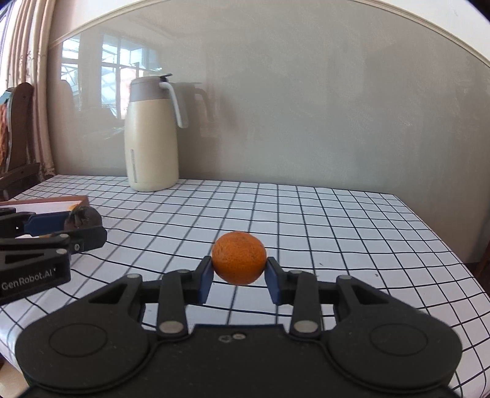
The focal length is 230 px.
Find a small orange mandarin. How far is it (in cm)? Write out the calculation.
Pixel: (239, 256)
Endpoints: (211, 258), (266, 258)
Size in pixels = 266 − 211 = 55 px
True size ≈ 3.3 cm
Depth = focal length × true size ÷ size in pixels = 230 × 3.3 ÷ 55 = 13.8 cm
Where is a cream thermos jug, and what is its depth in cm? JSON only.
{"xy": [155, 105], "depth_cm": 45.4}
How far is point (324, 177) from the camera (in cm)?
58.3
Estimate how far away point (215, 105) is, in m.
0.553
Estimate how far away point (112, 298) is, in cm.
7.3
